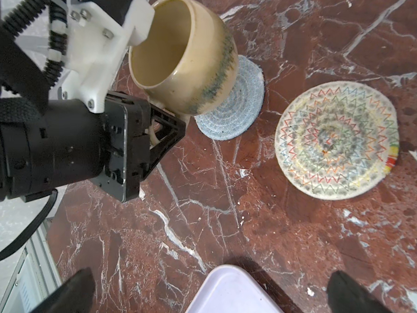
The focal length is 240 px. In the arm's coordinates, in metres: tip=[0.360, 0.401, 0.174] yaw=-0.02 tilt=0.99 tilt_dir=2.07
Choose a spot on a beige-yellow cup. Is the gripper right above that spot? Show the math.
Beige-yellow cup: at (188, 54)
Where the gripper would land: (309, 254)
Error right in the image ≈ -0.039 m
Error up in the image ≈ 0.145 m
Image right, in the arm's axes = (cos(yaw), sin(yaw)) = (cos(-0.02), sin(-0.02)) = (1.000, -0.020)
Image up, in the arm's axes = (-sin(yaw), cos(yaw)) = (0.020, 1.000)
Move = error right × image right + error up × image up = -0.039 × (1.000, -0.020) + 0.145 × (0.020, 1.000) = (-0.036, 0.146) m
Goal = tip + move = (0.360, 0.401) + (-0.036, 0.146) = (0.324, 0.547) m
Distance to move = √((-0.036)² + 0.146²) = 0.150 m
Lined up (within 0.02 m)? 0.150 ≥ 0.02, so no
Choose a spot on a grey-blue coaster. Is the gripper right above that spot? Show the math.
Grey-blue coaster: at (237, 108)
Where the gripper would land: (309, 254)
Error right in the image ≈ -0.059 m
Error up in the image ≈ 0.156 m
Image right, in the arm's axes = (cos(yaw), sin(yaw)) = (cos(-0.02), sin(-0.02)) = (1.000, -0.020)
Image up, in the arm's axes = (-sin(yaw), cos(yaw)) = (0.020, 1.000)
Move = error right × image right + error up × image up = -0.059 × (1.000, -0.020) + 0.156 × (0.020, 1.000) = (-0.056, 0.157) m
Goal = tip + move = (0.360, 0.401) + (-0.056, 0.157) = (0.304, 0.558) m
Distance to move = √((-0.056)² + 0.157²) = 0.167 m
Lined up (within 0.02 m)? 0.167 ≥ 0.02, so no
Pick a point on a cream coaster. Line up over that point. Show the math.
Cream coaster: at (335, 140)
Where the gripper would land: (309, 254)
Error right in the image ≈ 0.039 m
Error up in the image ≈ 0.094 m
Image right, in the arm's axes = (cos(yaw), sin(yaw)) = (cos(-0.02), sin(-0.02)) = (1.000, -0.020)
Image up, in the arm's axes = (-sin(yaw), cos(yaw)) = (0.020, 1.000)
Move = error right × image right + error up × image up = 0.039 × (1.000, -0.020) + 0.094 × (0.020, 1.000) = (0.041, 0.093) m
Goal = tip + move = (0.360, 0.401) + (0.041, 0.093) = (0.401, 0.494) m
Distance to move = √(0.041² + 0.093²) = 0.102 m
Already lined up (within 0.02 m)? 0.102 ≥ 0.02, so no
